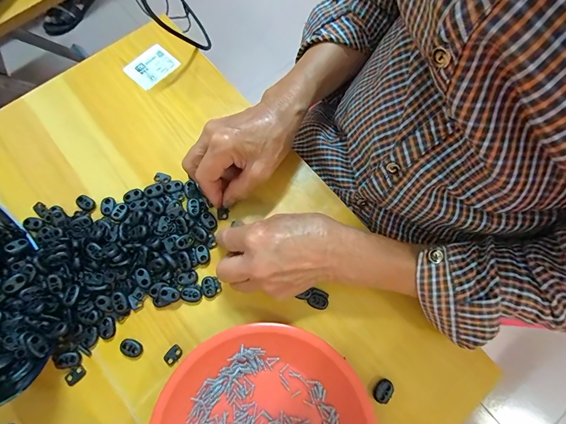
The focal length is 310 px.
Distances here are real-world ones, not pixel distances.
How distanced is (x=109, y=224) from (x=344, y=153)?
0.279 meters

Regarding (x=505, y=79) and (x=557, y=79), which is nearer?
(x=557, y=79)

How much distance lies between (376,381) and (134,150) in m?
0.417

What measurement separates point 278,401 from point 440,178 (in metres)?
0.252

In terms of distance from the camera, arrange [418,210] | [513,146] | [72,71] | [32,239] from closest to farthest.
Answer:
[513,146], [418,210], [32,239], [72,71]

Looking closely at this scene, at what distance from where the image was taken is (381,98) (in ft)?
0.971

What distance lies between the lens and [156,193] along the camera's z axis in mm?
338

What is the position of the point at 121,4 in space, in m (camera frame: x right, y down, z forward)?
(-0.593, -0.763, 1.119)

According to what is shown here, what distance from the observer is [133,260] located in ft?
1.045

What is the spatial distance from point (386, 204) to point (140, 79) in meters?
0.343

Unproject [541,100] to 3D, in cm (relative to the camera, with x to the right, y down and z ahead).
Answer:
(13.3, -5.7, 15.7)

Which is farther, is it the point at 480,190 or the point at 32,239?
the point at 32,239

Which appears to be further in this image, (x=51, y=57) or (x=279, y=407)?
(x=51, y=57)

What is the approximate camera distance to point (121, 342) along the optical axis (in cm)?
30.1

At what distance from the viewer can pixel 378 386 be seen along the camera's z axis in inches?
11.63

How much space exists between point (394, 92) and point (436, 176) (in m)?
0.093

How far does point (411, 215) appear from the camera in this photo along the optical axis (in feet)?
0.973

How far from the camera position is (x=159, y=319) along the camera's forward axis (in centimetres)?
31.5

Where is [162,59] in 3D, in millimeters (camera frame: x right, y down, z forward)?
(-159, -202, 403)

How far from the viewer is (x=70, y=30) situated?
996 millimetres

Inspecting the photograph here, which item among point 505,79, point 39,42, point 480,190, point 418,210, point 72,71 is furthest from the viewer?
point 39,42

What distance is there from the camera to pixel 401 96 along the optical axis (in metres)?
0.286

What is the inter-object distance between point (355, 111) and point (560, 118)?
188mm
